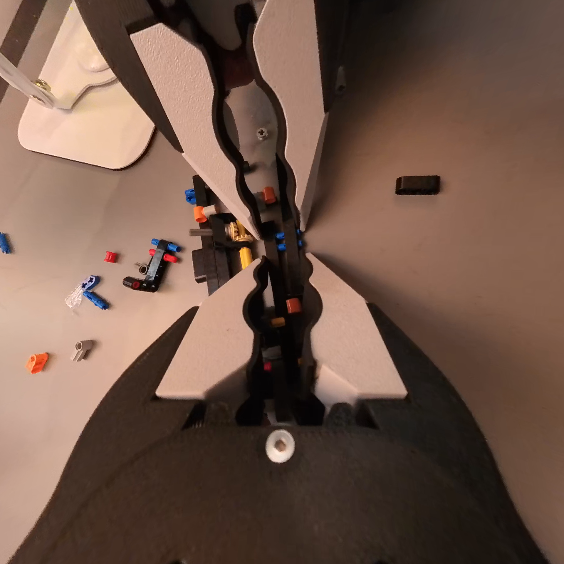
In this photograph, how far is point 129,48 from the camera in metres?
0.088

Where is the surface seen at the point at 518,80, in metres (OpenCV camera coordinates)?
(0.137, -0.117, 0.137)

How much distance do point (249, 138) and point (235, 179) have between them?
3.09 inches

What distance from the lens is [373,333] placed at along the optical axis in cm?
8.1

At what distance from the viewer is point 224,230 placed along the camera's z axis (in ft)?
0.504

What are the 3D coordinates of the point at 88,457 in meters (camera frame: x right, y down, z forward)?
(-0.042, 0.038, 0.051)

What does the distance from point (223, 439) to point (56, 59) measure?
38.7cm

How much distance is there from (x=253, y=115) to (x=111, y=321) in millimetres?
191

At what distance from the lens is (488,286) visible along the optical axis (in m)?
0.126

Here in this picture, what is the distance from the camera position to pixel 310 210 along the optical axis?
0.515ft

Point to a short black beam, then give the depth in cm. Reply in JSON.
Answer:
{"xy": [417, 185], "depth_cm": 13.6}

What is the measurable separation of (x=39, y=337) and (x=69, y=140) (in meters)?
0.179

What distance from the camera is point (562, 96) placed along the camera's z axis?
0.429ft

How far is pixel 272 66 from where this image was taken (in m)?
0.094

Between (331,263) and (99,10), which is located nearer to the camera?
(99,10)

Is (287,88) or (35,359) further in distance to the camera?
(35,359)

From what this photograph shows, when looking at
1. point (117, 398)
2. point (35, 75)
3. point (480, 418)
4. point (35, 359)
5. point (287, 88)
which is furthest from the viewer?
point (35, 75)

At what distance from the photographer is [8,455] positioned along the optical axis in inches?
7.34
